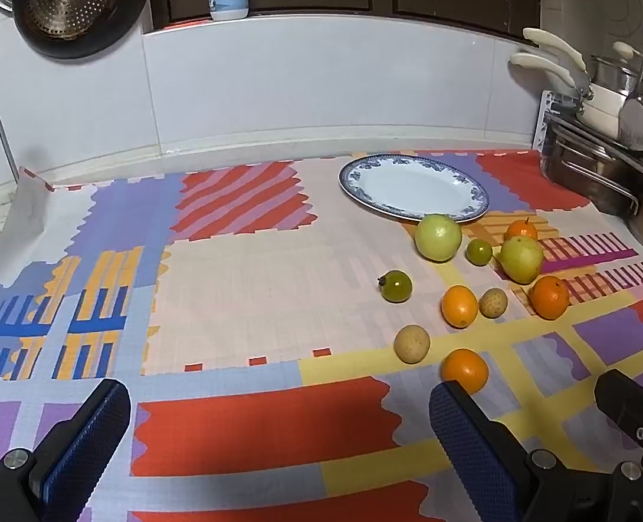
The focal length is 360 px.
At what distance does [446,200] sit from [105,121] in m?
0.535

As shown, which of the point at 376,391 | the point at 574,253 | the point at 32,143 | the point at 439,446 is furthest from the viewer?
the point at 32,143

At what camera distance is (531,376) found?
0.253m

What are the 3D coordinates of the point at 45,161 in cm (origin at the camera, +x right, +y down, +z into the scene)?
(-46.8, -18.3, 47.4)

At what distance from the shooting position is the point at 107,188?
19.79 inches

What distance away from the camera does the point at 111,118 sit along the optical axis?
0.475 m

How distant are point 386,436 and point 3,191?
71.0 cm

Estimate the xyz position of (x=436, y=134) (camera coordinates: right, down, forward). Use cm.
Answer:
(21.2, -23.0, 61.0)

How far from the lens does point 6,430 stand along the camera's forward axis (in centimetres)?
18.4

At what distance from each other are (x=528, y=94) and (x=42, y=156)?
0.916m

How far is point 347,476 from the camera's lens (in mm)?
195

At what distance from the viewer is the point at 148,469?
186 mm

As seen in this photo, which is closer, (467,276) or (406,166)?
(467,276)

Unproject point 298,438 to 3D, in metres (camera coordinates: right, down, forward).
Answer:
(-0.013, 0.116, 0.216)

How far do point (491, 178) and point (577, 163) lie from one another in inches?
6.94

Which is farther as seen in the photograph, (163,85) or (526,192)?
(526,192)

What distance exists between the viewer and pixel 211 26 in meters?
0.435

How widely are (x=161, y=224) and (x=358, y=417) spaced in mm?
345

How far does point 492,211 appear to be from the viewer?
0.479 m

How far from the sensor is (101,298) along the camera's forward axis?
1.045 ft

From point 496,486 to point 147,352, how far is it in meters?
0.276

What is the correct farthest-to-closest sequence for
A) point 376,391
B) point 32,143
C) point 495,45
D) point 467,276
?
point 495,45 → point 32,143 → point 467,276 → point 376,391
